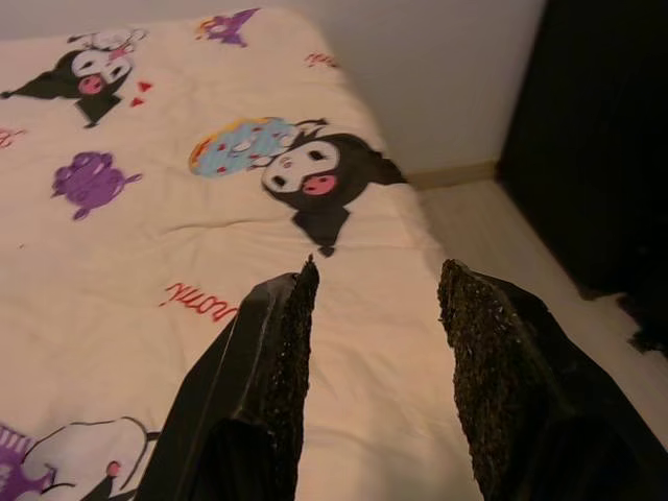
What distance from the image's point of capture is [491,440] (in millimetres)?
77

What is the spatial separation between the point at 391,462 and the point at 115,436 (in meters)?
0.20

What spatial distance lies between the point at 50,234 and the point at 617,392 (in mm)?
548

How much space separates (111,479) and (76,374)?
101mm

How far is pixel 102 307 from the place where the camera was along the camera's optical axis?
40.5cm

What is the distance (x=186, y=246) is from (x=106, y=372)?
0.480ft

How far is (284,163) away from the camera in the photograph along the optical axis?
52.5cm

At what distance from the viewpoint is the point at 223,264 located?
0.43 m

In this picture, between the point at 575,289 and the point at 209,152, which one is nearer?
the point at 209,152

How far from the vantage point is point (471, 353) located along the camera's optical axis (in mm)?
89

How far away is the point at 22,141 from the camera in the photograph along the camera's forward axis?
0.60 m

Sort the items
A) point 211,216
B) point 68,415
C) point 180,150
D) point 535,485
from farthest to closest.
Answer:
point 180,150
point 211,216
point 68,415
point 535,485

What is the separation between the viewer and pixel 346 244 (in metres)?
0.43

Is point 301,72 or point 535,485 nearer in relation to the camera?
point 535,485

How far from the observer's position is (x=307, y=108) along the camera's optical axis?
60.2cm

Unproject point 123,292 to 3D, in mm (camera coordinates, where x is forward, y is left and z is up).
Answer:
(416, 205, -43)

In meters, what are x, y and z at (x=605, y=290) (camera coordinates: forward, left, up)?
(0.912, -0.582, -0.090)

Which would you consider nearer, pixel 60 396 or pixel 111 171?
pixel 60 396

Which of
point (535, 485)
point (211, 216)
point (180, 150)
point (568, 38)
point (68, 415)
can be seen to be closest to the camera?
point (535, 485)

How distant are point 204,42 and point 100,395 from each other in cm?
61.5

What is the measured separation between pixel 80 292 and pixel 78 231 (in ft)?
0.31

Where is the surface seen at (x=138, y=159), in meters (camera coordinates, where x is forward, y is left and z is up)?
(0.555, 0.255, 0.116)

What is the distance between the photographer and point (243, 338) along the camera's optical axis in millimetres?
73
